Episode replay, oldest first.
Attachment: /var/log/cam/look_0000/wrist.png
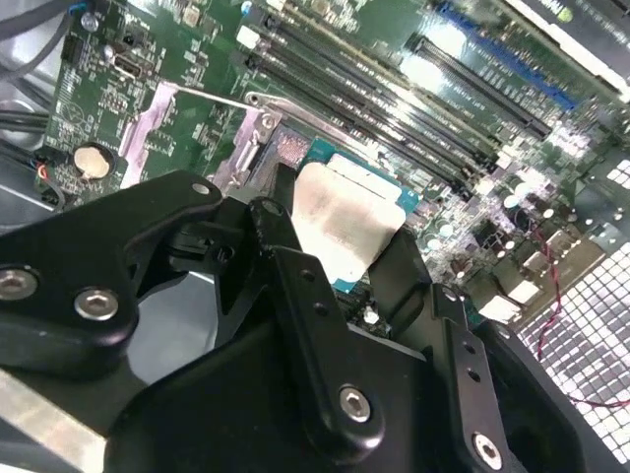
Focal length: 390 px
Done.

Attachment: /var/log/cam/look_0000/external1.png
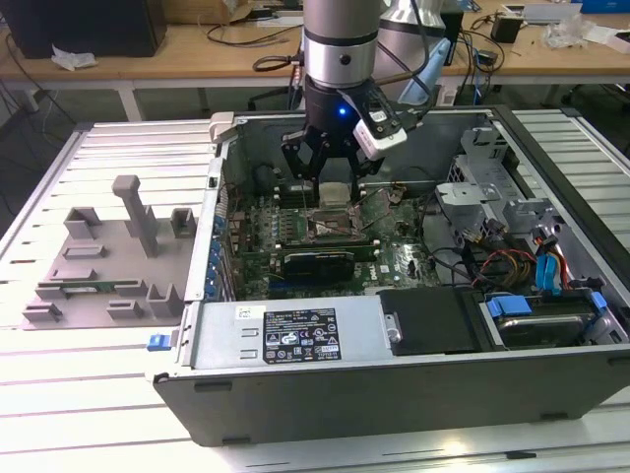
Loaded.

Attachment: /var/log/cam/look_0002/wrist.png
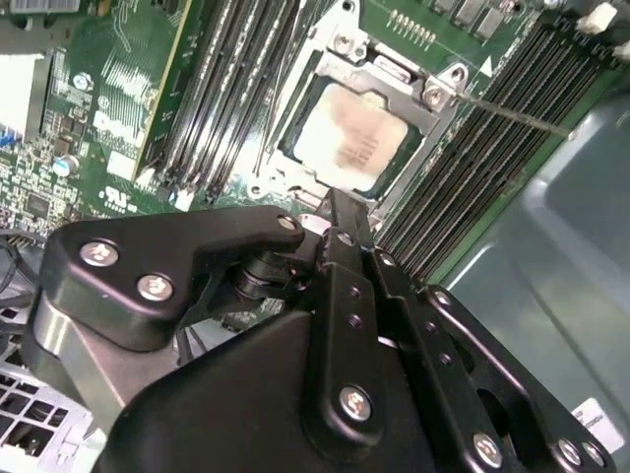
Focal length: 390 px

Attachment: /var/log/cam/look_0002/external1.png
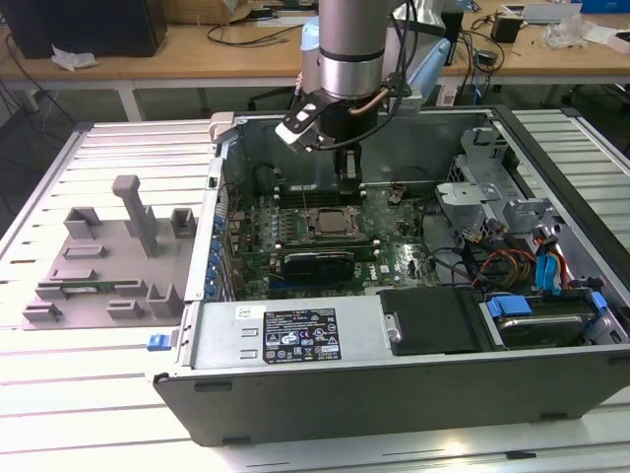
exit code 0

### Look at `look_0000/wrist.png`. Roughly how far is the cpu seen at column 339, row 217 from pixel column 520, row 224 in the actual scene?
about 15.0 centimeters

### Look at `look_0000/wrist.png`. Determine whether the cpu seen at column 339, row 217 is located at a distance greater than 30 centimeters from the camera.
no

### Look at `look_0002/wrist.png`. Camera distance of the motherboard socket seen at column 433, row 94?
about 17.5 centimeters

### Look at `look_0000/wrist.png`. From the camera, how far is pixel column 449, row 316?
about 10.9 centimeters

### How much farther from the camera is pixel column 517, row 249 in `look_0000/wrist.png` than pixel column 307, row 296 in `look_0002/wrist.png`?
15.4 centimeters

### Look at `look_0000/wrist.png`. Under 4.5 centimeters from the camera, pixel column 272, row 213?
no

